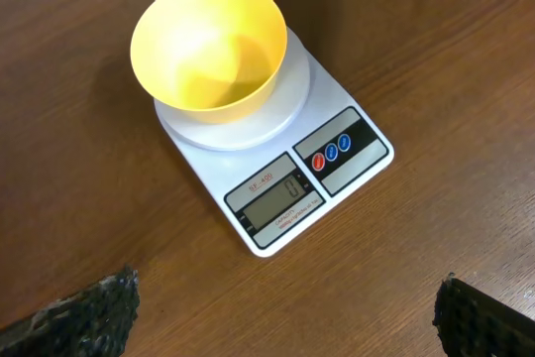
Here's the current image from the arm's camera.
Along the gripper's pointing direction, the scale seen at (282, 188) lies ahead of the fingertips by 17.1 cm.
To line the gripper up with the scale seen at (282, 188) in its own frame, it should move 0.7 cm to the left and 5.6 cm down.
